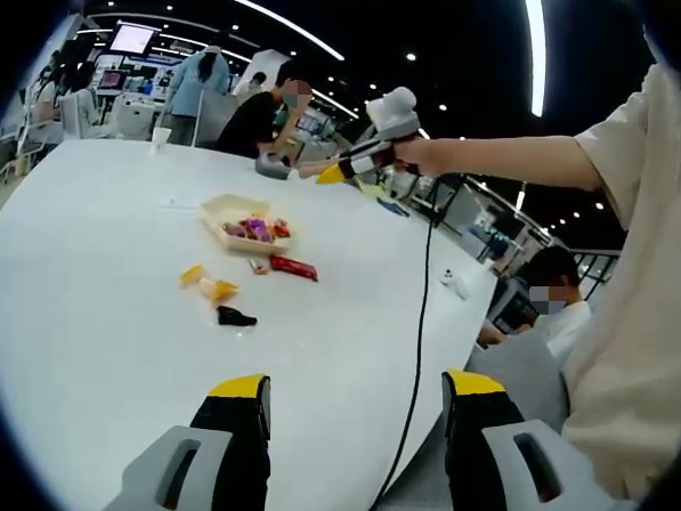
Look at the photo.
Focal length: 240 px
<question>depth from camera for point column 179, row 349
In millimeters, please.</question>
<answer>around 199 millimeters</answer>
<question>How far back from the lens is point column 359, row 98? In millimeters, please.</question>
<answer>around 4796 millimeters</answer>
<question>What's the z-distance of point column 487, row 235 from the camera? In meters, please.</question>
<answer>around 4.142 meters</answer>
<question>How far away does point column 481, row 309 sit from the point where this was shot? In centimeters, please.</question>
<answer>around 75.3 centimeters</answer>
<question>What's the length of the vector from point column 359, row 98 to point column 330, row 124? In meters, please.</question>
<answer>around 0.983 meters</answer>
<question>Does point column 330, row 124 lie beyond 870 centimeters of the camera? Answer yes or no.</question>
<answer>no</answer>
